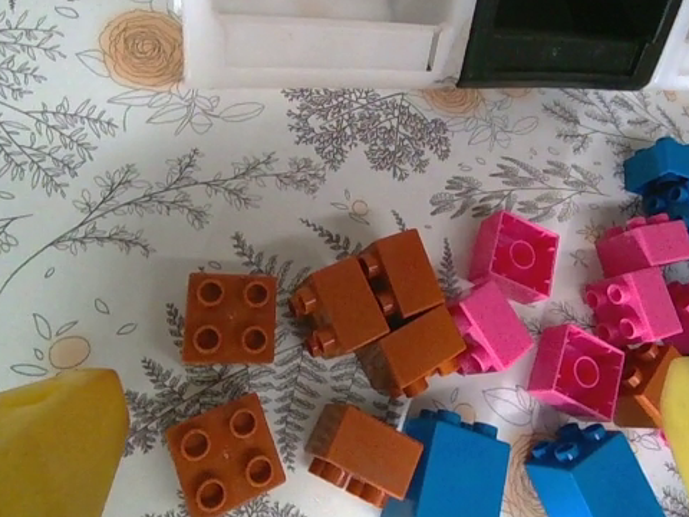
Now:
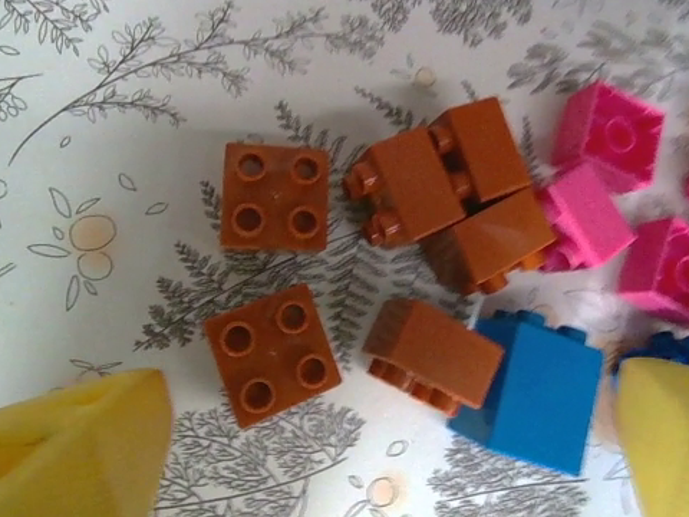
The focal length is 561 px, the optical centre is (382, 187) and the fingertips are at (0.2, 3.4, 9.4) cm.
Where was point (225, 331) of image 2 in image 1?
[184, 437]
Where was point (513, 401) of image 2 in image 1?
[432, 492]
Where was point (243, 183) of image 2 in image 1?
[203, 307]
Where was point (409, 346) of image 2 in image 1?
[343, 446]
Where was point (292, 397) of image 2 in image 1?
[241, 495]
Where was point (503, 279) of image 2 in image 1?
[424, 383]
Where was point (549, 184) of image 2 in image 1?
[462, 299]
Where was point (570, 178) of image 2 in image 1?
[479, 294]
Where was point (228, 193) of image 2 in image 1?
[191, 316]
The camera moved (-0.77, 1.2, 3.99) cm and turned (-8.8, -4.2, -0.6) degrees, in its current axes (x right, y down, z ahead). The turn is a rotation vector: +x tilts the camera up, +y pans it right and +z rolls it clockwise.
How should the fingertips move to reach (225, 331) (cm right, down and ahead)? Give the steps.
Match in image 1: (184, 437)
Lens distortion: small, but the point shifts too little to triangulate reliably
Estimated depth ≈ 15.1 cm
Right of the camera = (x − centre x) × depth / focal length = (225 − 382) × 15.1 / 561 = -4.2 cm
Down from the camera = (y − centre y) × depth / focal length = (331 − 187) × 15.1 / 561 = 3.9 cm
Offset = (right, down, depth) − fingertips = (-4.2, 3.9, 15.1) − (0.2, 3.4, 9.4) = (-4.4, 0.5, 5.7) cm
If I closed now, would that point be between the fingertips? no
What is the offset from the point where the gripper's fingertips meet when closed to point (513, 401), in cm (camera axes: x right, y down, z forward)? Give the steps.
Match in image 1: (432, 492)
Lens distortion: small
With the camera's turn undone = (432, 492) rotated by (8.8, 4.2, 0.6) degrees = (466, 391)
Parallax in x = 466 − 513 = -47 px
Pixels from centre = 466 − 382 = 84 px
Depth = (focal length × move right − pixels from centre × move ahead) / parallax = (561 × (-0.77) − 84 × 3.99) / (-47) = (-431.97 − 335.16) / (-47) = -767.13 / (-47) = 16.3 cm
Right of the camera = (x − centre x) × depth / focal length = (513 − 382) × 16.3 / 561 = 3.8 cm
Down from the camera = (y − centre y) × depth / focal length = (401 − 187) × 16.3 / 561 = 6.2 cm
Offset = (right, down, depth) − fingertips = (3.8, 6.2, 16.3) − (0.2, 3.4, 9.4) = (3.6, 2.8, 6.9) cm
If I closed now, would that point be between the fingertips? no
